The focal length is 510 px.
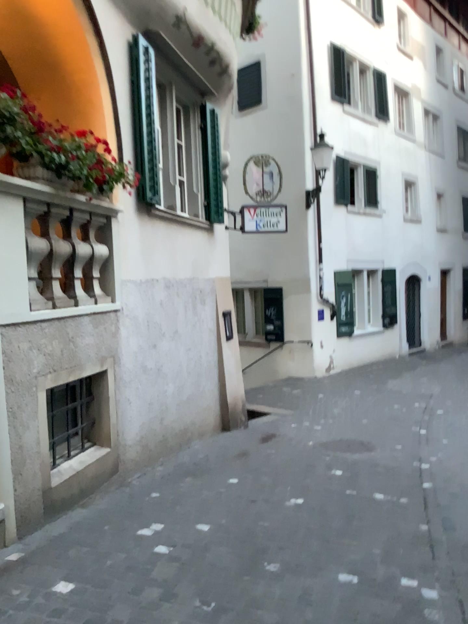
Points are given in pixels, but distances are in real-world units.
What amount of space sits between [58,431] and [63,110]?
2.75m

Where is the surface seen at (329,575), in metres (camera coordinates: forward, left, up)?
(2.91, -0.54, -1.53)

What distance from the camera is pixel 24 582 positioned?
2695 millimetres

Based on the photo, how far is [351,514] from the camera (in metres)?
3.91

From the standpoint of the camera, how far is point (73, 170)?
3.66 meters

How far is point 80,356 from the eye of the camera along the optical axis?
4.04 m

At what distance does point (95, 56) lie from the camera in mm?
4434

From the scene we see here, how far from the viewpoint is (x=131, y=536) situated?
337 cm

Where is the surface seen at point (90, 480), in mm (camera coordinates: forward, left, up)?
(4117, 1142, -1399)

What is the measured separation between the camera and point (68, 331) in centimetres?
388

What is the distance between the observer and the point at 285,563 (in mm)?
3047

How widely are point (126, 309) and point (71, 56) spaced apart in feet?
7.27

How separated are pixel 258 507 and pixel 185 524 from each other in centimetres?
65

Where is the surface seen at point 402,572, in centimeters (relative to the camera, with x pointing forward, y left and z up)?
(299, -98, -155)

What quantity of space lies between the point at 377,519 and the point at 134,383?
7.90 feet

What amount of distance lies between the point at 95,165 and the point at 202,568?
2846mm

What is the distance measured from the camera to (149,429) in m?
4.98

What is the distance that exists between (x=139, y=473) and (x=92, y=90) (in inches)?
137
